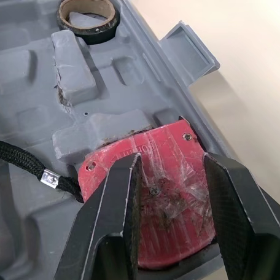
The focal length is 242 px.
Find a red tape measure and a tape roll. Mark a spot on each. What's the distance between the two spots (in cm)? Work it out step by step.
Red tape measure: pixel (165, 184), depth ≈ 9.9 cm
Tape roll: pixel (94, 27), depth ≈ 15.5 cm
Difference in the image plane ≈ 10.2 cm
Depth difference = 15.5 − 9.9 = 5.6 cm
Distance = √(difference in the image plane² + depth difference²) = √(10.2² + 5.6²) = 11.6 cm
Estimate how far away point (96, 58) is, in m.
0.150
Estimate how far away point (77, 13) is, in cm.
16.5
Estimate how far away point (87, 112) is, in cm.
12.9
